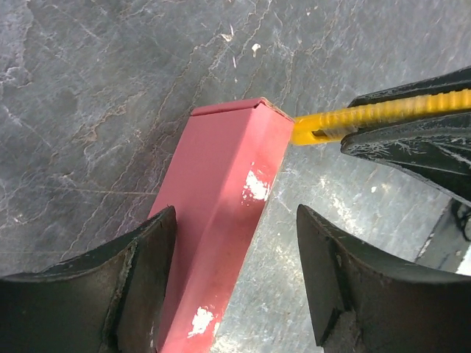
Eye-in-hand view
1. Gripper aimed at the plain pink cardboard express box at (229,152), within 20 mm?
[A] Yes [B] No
[B] No
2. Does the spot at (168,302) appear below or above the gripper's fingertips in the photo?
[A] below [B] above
[A] below
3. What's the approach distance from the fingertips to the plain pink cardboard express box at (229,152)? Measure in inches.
0.6 in
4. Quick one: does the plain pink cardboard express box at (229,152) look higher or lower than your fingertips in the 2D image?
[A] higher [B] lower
[A] higher
